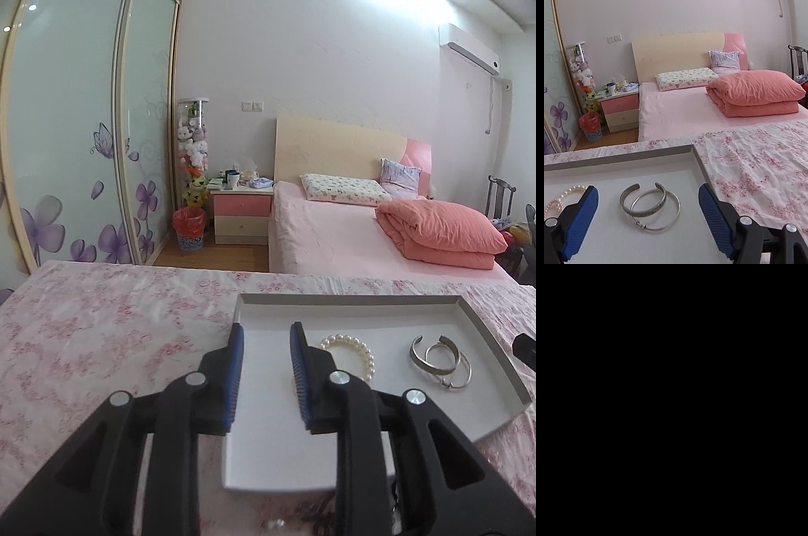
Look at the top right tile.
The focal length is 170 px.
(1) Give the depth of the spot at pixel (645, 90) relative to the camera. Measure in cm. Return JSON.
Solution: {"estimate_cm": 177.2}
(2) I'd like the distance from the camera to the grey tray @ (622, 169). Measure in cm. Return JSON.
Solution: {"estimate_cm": 28.6}
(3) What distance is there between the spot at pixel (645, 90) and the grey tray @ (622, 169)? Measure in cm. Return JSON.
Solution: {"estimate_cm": 158.6}
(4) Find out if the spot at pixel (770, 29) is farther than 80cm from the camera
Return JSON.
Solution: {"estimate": true}
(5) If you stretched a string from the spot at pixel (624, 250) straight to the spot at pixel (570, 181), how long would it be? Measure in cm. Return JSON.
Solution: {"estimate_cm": 18.1}
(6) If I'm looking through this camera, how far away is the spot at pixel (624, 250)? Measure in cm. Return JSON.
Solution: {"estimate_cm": 16.1}
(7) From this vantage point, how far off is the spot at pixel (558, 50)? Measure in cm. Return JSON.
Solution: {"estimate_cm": 155.1}
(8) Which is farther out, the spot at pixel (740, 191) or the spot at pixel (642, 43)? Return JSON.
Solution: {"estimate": "spot at pixel (642, 43)"}
